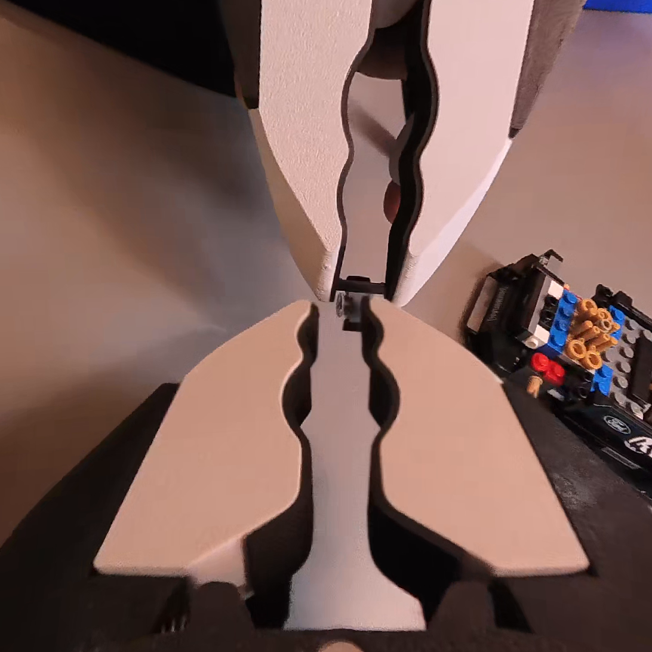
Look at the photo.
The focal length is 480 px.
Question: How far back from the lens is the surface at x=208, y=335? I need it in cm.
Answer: About 17.7cm.

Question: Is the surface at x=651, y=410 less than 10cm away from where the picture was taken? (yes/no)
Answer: No.

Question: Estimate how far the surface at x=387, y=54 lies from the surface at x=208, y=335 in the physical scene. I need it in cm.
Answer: About 11.6cm.

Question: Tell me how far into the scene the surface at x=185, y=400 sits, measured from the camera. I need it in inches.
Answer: About 3.6in.

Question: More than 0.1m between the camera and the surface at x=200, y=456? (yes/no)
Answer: No.

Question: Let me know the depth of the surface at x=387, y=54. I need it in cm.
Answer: About 16.5cm.

